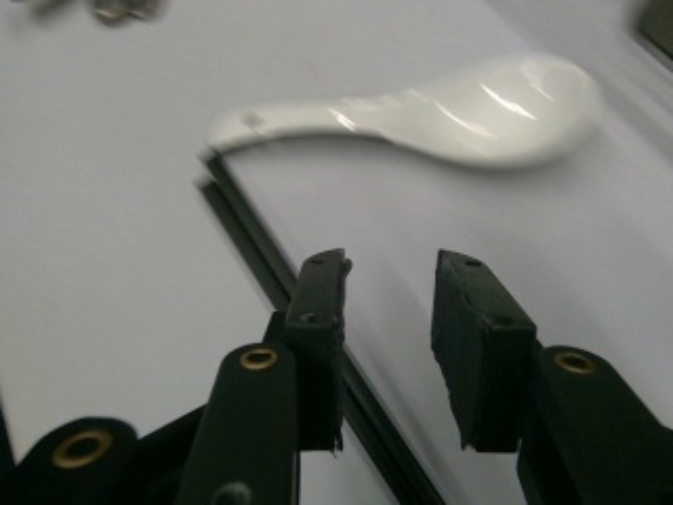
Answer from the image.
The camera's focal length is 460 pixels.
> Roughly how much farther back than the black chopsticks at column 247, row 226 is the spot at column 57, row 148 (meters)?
0.025 meters
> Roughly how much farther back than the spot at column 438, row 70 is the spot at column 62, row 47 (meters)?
0.029 meters
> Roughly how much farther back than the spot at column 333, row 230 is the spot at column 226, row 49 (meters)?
0.042 meters
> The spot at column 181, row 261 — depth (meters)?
0.160 meters
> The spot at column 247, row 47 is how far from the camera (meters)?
0.201 meters
